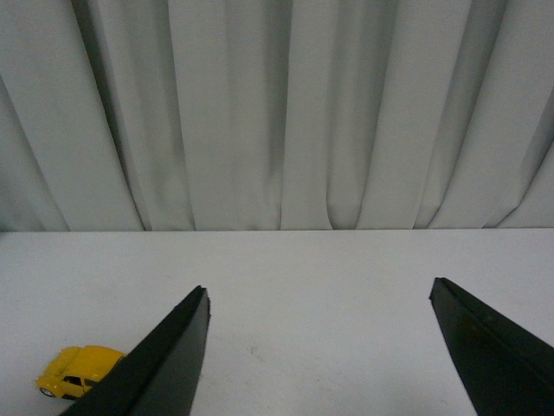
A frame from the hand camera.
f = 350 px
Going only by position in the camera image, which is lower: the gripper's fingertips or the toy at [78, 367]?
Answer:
the toy at [78, 367]
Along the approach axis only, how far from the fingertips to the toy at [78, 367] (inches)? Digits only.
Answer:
5
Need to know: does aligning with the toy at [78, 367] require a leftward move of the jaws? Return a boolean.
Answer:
true
